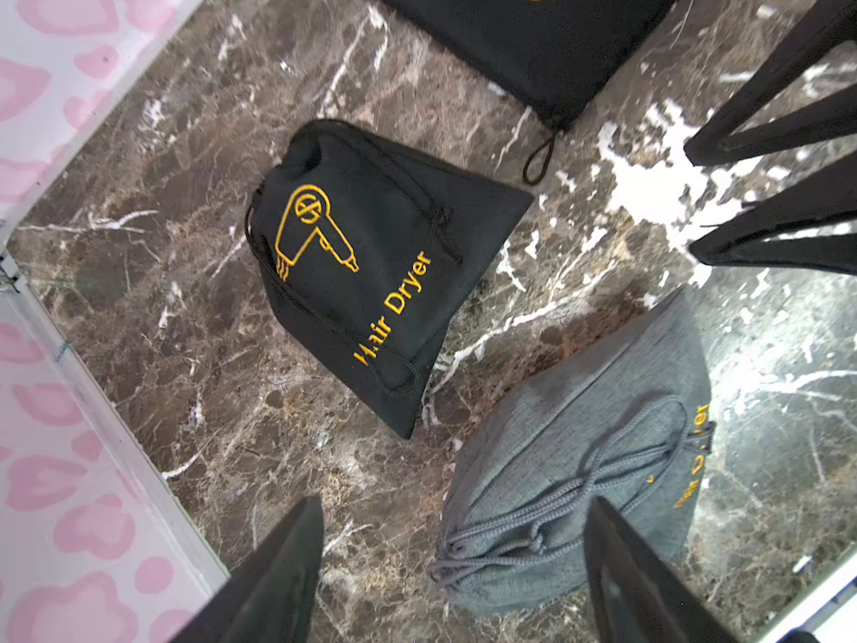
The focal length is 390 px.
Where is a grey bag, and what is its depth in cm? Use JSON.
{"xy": [569, 465], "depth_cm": 20.9}
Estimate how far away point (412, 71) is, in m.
0.351
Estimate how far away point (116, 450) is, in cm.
42.4
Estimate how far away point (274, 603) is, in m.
0.072
